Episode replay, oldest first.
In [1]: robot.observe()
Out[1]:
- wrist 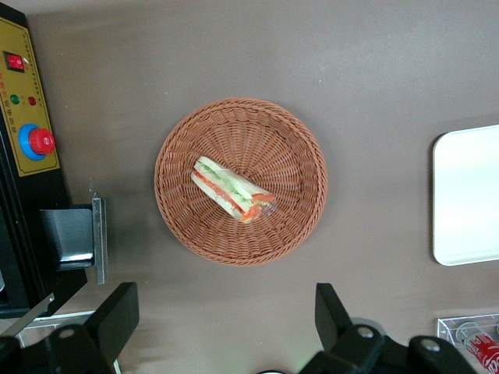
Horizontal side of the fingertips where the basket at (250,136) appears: right
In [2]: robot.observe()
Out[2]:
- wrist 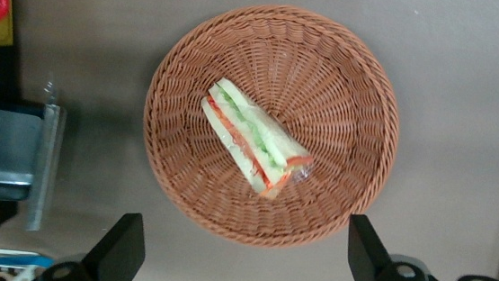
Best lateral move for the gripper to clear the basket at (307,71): left.
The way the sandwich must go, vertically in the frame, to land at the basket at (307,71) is up.
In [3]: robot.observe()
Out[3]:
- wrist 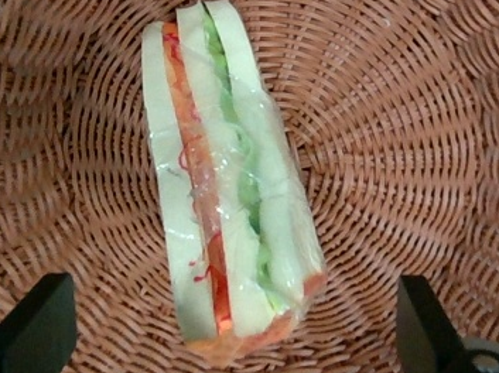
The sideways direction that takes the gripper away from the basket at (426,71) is left.
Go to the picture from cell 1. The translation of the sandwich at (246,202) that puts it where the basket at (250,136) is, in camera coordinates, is 0.6 cm to the right, 11.3 cm up and 8.1 cm forward.
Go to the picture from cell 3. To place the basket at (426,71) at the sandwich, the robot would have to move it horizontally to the left in the image.
